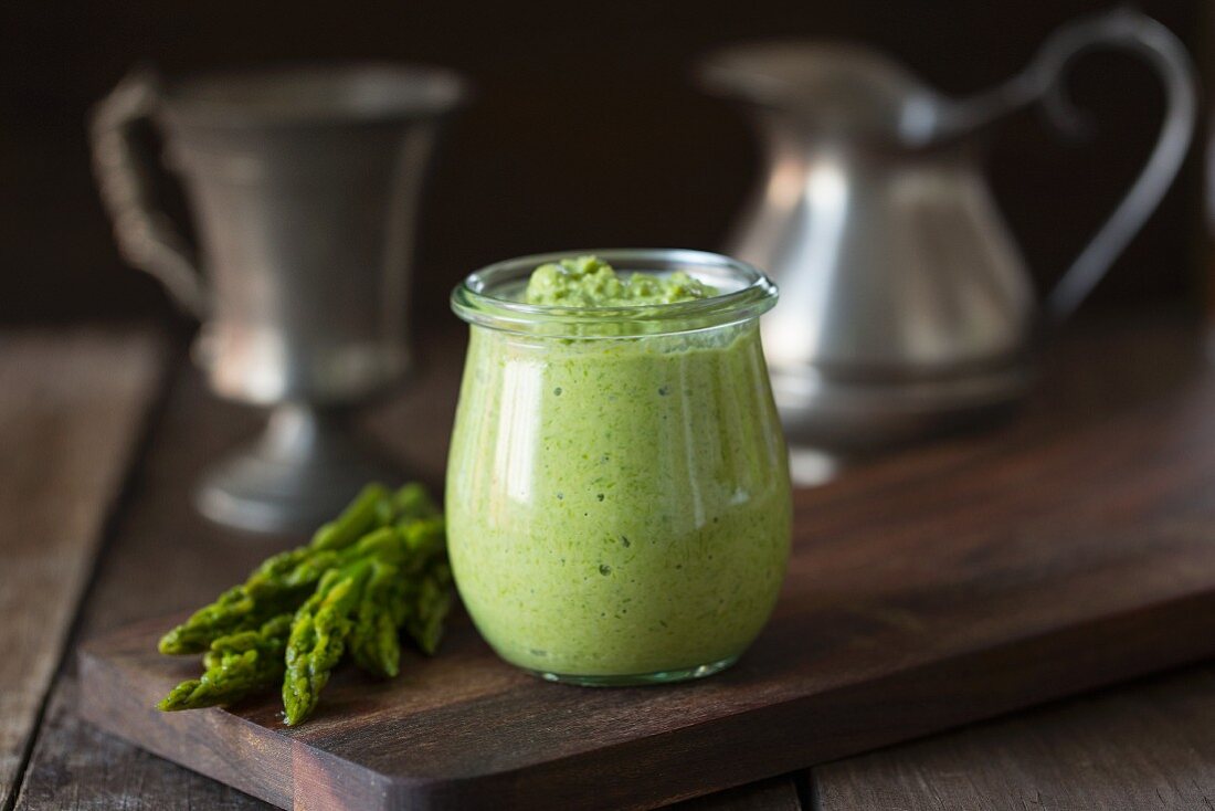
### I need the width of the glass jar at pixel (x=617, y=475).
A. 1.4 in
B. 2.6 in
B. 2.6 in

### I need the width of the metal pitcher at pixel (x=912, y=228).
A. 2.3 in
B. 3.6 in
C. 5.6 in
C. 5.6 in

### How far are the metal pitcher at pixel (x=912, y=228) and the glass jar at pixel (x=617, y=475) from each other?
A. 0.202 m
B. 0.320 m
A. 0.202 m

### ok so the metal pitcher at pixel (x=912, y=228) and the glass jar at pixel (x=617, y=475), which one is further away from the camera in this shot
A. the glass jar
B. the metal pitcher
B. the metal pitcher

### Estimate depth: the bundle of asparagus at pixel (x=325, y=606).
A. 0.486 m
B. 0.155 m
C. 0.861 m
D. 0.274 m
A. 0.486 m

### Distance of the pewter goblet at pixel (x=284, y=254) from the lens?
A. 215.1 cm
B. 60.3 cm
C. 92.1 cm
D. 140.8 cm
B. 60.3 cm

